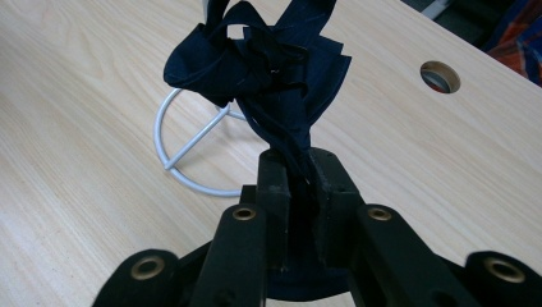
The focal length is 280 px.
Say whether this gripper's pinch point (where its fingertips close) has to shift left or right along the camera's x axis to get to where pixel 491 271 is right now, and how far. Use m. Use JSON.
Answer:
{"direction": "right", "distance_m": 0.036}

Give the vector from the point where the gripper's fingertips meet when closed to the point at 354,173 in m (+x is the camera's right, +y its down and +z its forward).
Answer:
(0.070, 0.012, 0.149)

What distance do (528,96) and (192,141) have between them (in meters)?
0.391

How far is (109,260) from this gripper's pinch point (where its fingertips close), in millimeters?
177

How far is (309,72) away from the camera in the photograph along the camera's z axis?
0.114 meters

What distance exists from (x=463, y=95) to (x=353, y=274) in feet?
1.091

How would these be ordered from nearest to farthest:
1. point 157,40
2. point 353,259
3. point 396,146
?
point 353,259 < point 396,146 < point 157,40

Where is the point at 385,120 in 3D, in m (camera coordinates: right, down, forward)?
(0.121, -0.034, 0.292)

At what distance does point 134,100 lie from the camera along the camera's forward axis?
27.0cm

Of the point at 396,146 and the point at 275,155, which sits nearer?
the point at 275,155

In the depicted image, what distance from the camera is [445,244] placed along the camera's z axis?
0.791ft

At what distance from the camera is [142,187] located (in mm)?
234

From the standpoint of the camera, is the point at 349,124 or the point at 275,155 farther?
the point at 349,124

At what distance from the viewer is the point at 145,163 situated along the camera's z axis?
0.798 ft

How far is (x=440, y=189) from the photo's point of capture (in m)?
0.264

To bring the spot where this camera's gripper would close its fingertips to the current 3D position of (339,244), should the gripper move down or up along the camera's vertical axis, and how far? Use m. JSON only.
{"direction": "down", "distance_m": 0.019}

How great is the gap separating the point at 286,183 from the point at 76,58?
308 mm

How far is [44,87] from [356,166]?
30.9 cm

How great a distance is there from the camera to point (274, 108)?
0.318 ft

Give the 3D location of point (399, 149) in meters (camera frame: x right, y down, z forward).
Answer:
(0.130, -0.004, 0.279)

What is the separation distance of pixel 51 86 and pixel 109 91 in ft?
0.177

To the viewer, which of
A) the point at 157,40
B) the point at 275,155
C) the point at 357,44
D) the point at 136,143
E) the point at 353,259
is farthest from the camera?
the point at 357,44

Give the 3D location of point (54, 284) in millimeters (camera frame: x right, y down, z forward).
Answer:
(-154, 94, 197)

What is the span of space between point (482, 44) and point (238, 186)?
98.5cm

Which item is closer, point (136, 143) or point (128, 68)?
point (136, 143)

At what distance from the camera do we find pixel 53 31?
0.972ft

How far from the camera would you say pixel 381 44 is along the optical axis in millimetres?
341
